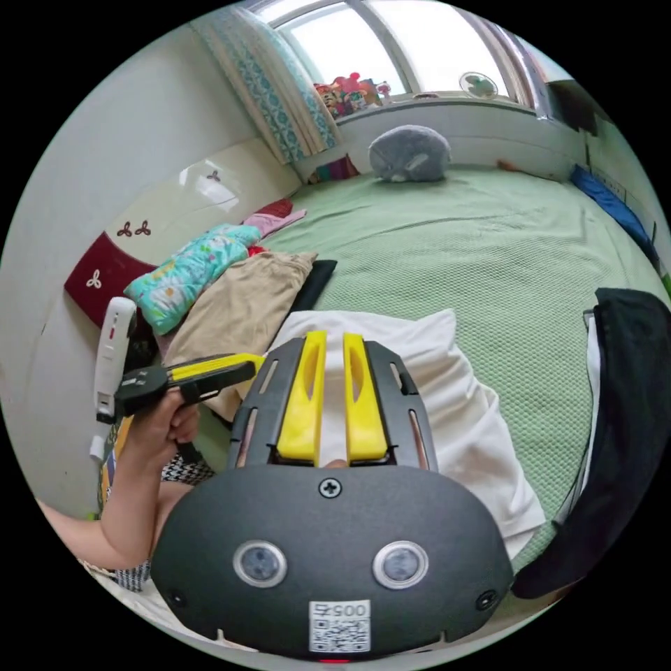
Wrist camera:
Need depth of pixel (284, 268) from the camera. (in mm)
443 mm

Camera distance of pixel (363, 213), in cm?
73.6 cm

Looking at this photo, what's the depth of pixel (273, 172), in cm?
126.6 cm

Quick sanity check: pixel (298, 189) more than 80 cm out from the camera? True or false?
true

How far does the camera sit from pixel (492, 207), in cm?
48.9 cm

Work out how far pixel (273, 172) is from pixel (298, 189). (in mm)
297 mm

